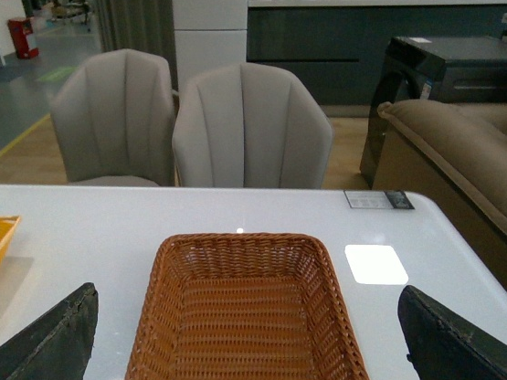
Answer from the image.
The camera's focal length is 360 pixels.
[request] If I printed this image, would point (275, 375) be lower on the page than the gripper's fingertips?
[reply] Yes.
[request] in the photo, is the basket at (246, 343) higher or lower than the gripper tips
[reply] The basket at (246, 343) is lower in the photo.
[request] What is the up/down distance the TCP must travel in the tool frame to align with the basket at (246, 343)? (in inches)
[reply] I'd say 11.9 in down.
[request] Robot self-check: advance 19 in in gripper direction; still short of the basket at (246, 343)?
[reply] No.
